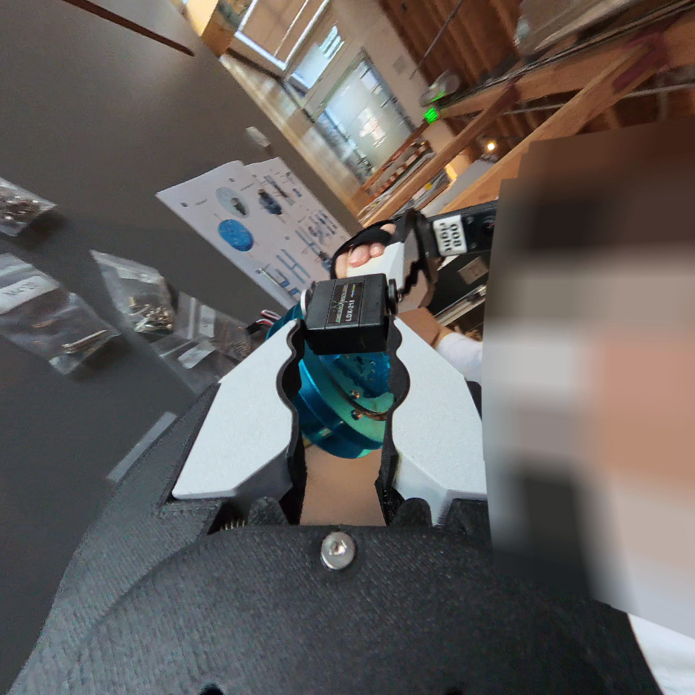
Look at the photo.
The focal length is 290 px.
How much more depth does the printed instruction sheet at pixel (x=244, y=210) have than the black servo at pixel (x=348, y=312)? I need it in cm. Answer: Around 20.9 centimetres
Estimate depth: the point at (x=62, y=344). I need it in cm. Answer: Around 14.6 centimetres
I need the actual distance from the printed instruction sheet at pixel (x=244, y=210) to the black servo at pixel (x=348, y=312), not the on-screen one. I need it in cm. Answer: Around 28.4 centimetres
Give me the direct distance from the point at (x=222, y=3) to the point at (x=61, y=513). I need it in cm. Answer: Around 710.5 centimetres
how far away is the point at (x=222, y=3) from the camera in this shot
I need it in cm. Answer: Around 446.1 centimetres
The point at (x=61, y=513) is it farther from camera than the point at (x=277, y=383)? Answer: Yes
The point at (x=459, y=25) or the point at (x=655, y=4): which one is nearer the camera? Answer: The point at (x=655, y=4)
